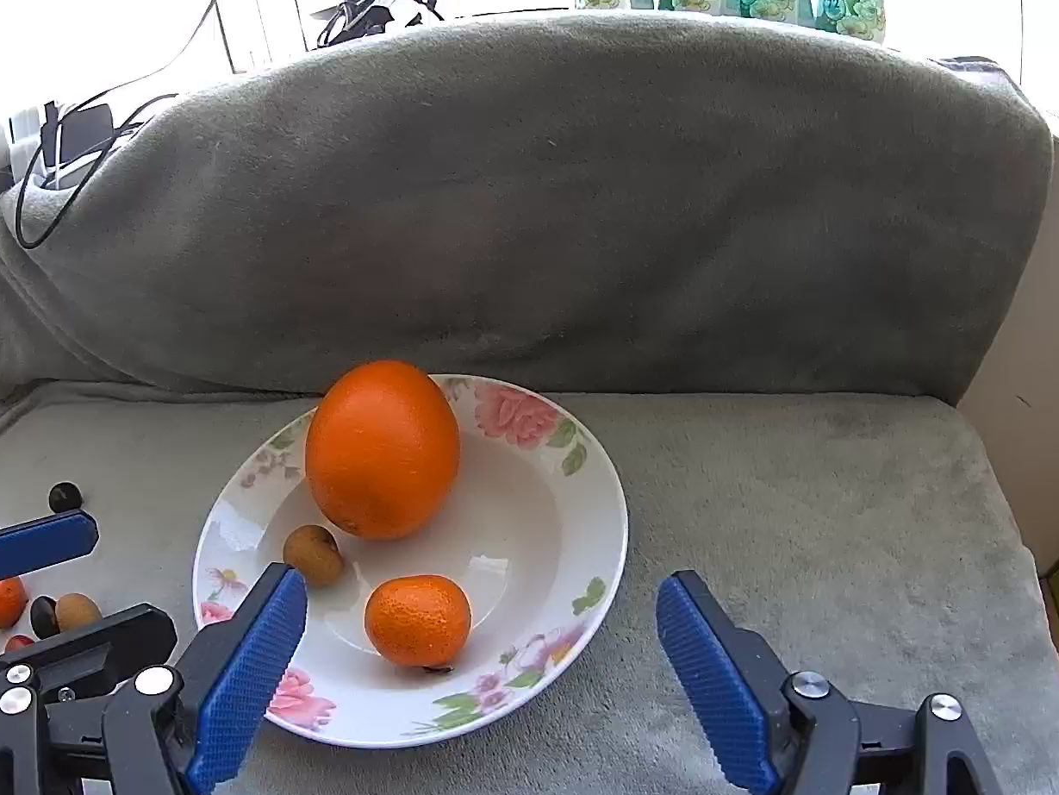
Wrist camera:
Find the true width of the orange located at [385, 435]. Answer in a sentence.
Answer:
Edge to edge, the orange located at [385, 435] spans 6.4 cm.
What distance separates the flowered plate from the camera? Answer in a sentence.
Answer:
From where the picture was taken, the flowered plate is about 21.7 cm away.
